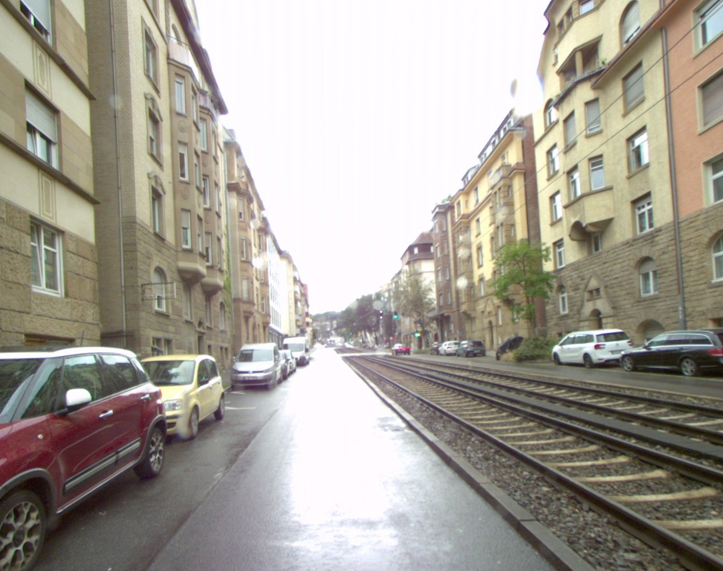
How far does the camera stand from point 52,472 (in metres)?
3.21

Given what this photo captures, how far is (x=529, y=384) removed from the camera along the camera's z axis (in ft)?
51.3

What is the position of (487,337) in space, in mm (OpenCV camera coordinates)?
(12688, 5476, 46878)

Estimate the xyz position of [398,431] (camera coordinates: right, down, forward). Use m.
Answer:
(0.70, 2.84, 8.51)

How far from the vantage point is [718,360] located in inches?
559

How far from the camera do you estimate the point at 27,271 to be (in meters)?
9.98

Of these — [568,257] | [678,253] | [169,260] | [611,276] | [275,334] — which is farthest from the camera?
[275,334]

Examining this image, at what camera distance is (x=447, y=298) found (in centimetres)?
5989

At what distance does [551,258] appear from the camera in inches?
1166

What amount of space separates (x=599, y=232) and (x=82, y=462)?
2953 cm

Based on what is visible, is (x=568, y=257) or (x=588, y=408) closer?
(x=588, y=408)

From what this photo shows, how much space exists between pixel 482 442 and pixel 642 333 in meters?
21.9

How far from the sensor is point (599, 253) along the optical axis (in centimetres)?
2822

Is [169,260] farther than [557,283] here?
No

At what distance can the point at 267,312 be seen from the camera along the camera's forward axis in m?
47.3

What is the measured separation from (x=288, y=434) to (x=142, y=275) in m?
11.0

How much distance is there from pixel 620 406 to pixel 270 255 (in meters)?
49.2

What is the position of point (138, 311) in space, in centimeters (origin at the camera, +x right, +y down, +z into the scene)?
(-812, 96, 1582)

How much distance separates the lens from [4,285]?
30.1 ft

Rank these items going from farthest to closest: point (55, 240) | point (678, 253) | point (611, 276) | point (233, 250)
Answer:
point (233, 250) > point (611, 276) > point (678, 253) > point (55, 240)

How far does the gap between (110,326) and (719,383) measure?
65.0 ft

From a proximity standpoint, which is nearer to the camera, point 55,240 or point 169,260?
point 55,240

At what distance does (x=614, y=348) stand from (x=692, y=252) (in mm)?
5867
